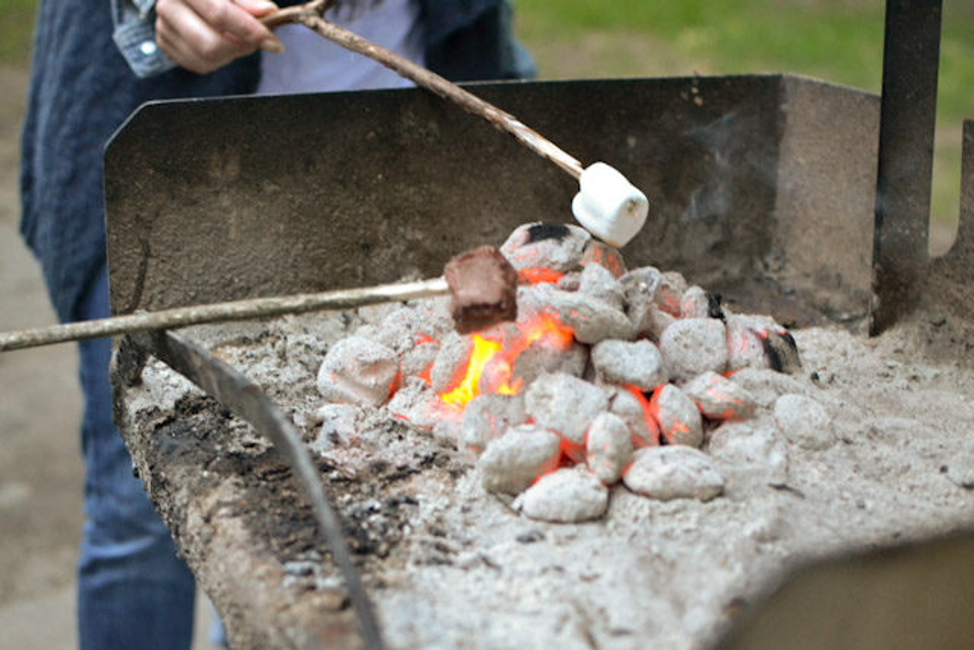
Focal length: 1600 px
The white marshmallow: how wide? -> Approximately 3.1 cm
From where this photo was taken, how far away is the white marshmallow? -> Approximately 75.3 cm
